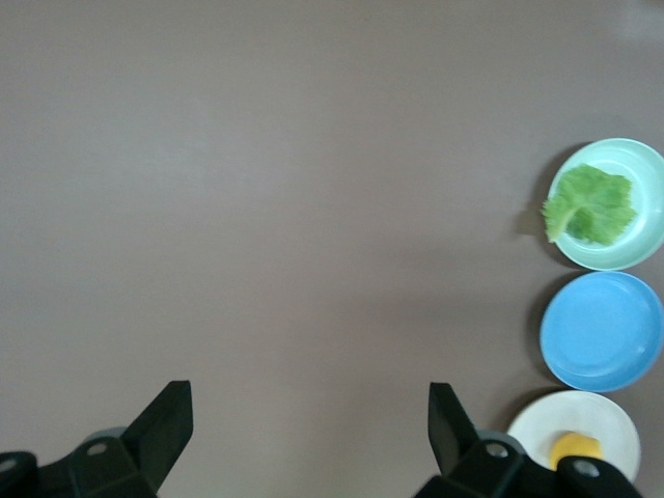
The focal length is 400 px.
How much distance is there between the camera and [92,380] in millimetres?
636

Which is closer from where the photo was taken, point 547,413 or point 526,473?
point 526,473

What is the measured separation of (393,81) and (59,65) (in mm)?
484

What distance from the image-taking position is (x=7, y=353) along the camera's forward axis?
2.052 feet

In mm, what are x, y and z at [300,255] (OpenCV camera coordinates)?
(-54, 3, 621)

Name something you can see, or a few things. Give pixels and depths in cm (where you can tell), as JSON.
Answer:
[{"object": "pale mint plate", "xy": [643, 167], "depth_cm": 60.8}, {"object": "empty blue plate", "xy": [602, 332], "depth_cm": 64.7}, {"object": "beige-pink plate", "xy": [540, 425], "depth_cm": 65.5}, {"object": "lemon", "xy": [576, 449]}, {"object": "lettuce", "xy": [591, 203], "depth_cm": 60.4}]

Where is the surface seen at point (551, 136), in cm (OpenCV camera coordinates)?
(33.1, -18.0, 61.2)

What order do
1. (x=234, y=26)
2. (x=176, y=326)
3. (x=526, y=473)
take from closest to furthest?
(x=526, y=473) → (x=234, y=26) → (x=176, y=326)

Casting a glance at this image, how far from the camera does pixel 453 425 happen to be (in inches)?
4.71

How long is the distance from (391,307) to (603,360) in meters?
0.362

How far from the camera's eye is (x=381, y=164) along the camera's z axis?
0.609m

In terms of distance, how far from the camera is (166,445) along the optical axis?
12.9 centimetres

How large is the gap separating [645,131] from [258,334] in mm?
679

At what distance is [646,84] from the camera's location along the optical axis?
0.606 m

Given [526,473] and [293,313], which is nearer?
[526,473]

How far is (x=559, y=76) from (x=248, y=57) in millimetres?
465

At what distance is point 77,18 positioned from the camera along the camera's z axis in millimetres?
567

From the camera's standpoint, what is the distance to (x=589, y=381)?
0.651 meters
